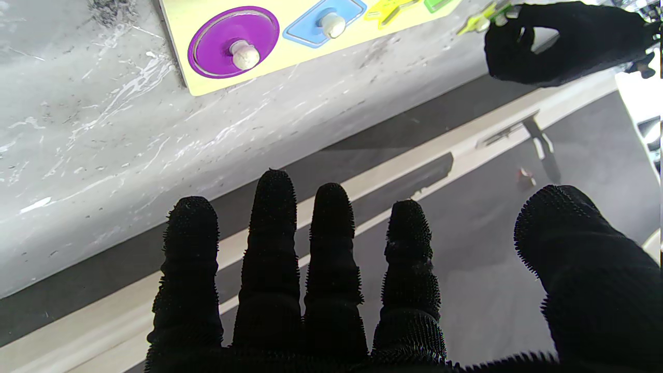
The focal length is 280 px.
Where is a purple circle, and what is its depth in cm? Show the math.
Pixel: (247, 24)
Opposite edges: (189, 64), (277, 20)
Size in pixels = sqrt((277 - 189)**2 + (64 - 20)**2) = 98 px
Physical size ~ 4.9 cm
Distance = focal length * physical size / size in pixels = 280 * 4.9 / 98 = 14.0 cm
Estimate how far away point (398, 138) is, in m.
0.587
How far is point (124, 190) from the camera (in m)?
0.251
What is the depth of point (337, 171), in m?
0.540
